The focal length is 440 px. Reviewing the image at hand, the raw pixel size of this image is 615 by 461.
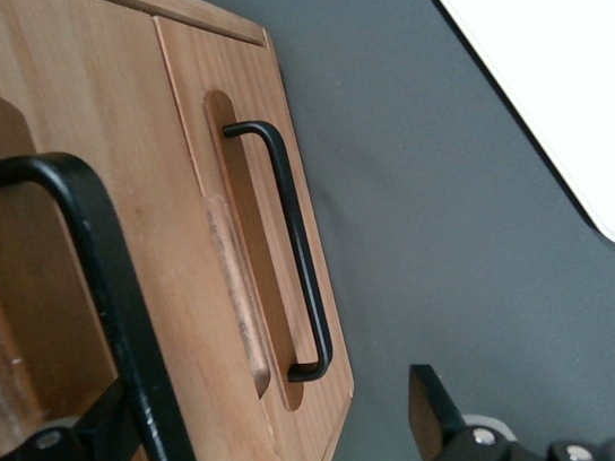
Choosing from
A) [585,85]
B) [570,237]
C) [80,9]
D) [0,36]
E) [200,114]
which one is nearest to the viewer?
[0,36]

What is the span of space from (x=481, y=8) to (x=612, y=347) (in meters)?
0.289

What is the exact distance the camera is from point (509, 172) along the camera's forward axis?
34.2 centimetres

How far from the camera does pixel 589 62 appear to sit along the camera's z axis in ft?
1.003

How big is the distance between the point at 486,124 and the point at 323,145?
0.433ft

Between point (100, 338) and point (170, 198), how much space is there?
0.070 meters

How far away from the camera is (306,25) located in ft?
1.159

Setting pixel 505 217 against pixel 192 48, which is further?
pixel 505 217

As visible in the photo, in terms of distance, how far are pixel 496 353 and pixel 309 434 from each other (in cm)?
18.9

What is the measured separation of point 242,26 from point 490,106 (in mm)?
194

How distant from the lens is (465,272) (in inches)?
14.75

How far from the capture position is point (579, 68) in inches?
12.14

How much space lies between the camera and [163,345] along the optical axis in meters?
0.172

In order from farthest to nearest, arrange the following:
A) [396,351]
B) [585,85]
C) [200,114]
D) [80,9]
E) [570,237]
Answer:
[396,351], [570,237], [585,85], [200,114], [80,9]

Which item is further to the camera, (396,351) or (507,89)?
(396,351)

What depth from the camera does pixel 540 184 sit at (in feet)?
1.109

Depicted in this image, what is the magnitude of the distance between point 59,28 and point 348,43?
0.814ft

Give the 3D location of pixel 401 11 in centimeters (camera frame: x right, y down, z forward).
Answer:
(7.2, -16.8, 33.1)

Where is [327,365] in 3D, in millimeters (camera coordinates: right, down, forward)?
(12, 85, 276)

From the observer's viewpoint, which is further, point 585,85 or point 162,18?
point 585,85

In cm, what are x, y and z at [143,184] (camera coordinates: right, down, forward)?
(-6.7, -1.9, 17.5)

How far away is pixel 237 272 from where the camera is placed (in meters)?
0.238

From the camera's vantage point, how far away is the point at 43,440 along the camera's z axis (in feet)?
0.312
